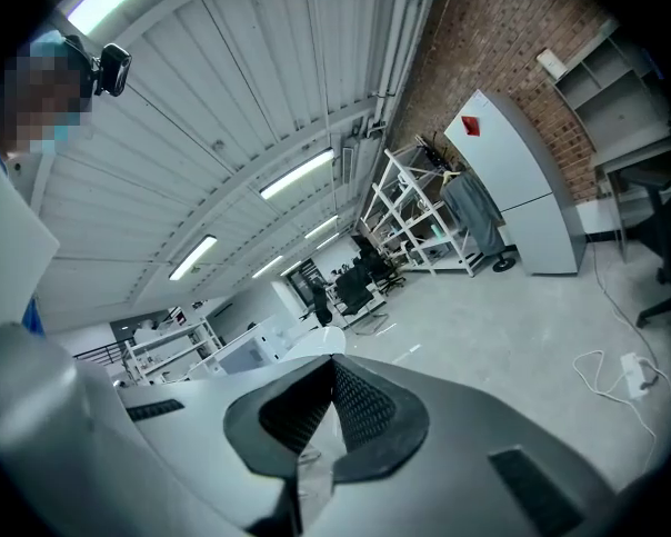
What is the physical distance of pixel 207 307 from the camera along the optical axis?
357.7 cm

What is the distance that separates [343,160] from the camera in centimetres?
275.9

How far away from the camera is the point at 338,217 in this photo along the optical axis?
4.319 m

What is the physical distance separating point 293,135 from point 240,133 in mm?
713

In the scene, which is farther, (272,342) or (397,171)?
(397,171)

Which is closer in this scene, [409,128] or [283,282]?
[409,128]

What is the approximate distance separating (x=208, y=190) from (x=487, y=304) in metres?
3.383

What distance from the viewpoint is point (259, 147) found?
1.725m

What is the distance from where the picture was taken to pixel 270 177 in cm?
234.5

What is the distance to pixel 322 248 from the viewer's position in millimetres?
4331

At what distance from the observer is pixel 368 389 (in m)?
0.068

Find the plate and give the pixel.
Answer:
(314, 341)

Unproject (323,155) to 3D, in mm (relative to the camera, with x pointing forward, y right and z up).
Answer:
(2058, -155, 1556)

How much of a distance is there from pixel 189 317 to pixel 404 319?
4626 millimetres

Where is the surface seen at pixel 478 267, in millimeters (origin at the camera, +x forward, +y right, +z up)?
(1837, 1889, 29)

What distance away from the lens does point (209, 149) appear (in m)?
1.297

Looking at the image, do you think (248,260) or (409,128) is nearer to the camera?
(409,128)

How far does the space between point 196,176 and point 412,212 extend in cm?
322.7
